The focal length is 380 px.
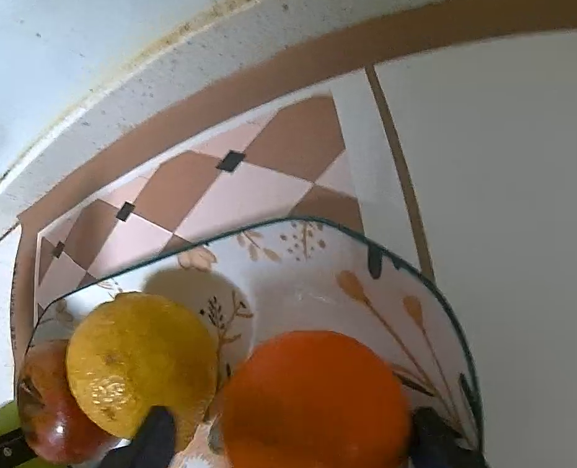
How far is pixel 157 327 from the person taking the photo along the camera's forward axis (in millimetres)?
126

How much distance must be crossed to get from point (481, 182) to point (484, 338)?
0.064m

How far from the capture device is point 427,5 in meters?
0.180

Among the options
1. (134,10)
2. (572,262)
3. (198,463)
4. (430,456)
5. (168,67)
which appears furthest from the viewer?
(168,67)

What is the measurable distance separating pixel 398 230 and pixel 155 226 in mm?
138

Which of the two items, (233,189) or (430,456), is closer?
(430,456)

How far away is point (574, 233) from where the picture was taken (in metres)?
0.122

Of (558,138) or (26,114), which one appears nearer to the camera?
(558,138)

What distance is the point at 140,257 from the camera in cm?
21.6

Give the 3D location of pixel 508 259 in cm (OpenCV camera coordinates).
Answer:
(8.5, 0.6, 13.2)

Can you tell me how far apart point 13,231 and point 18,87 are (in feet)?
0.628

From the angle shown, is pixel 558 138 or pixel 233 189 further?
pixel 233 189

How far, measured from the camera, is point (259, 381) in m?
0.094

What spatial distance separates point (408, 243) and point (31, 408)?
0.187 m

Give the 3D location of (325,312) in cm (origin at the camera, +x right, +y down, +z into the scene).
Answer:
(1.5, 3.0, 14.6)

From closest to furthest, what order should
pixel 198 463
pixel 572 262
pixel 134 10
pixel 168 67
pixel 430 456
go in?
1. pixel 430 456
2. pixel 572 262
3. pixel 198 463
4. pixel 134 10
5. pixel 168 67

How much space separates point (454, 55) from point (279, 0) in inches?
3.63

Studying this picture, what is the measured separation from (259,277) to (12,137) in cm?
23.6

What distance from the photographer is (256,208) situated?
0.188 m

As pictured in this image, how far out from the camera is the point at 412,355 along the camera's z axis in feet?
0.398

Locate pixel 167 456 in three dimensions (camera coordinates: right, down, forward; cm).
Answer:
(-3.3, 5.9, 8.7)

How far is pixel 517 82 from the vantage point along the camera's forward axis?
149 millimetres

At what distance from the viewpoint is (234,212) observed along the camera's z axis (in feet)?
0.635
